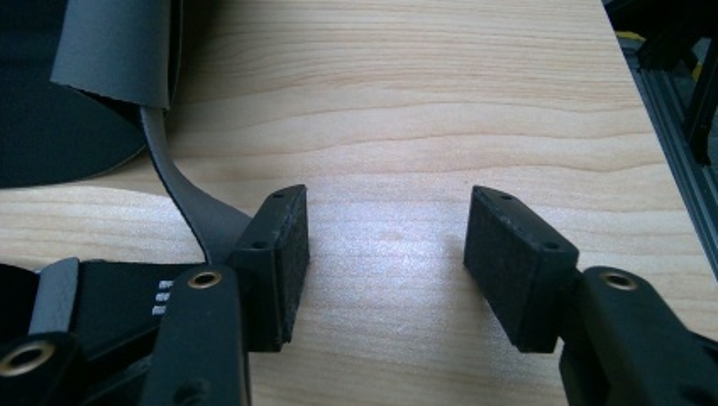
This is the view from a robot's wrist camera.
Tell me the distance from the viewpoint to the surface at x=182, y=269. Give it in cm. About 10.6 cm from the camera.
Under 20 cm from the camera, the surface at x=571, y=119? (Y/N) Y
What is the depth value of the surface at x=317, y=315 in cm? 10.0 cm.
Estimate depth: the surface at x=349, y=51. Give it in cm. Looks like 15.3 cm.
